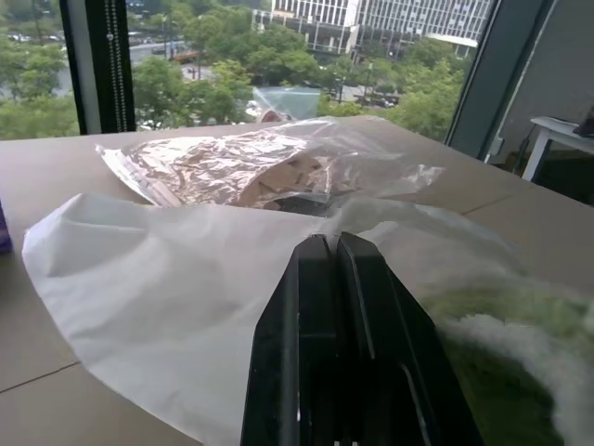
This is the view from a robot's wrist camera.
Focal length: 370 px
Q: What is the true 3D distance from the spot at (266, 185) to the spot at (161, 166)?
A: Approximately 11.6 centimetres
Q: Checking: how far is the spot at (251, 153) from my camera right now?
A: Approximately 41.0 centimetres
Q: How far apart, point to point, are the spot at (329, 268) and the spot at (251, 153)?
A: Approximately 35.2 centimetres
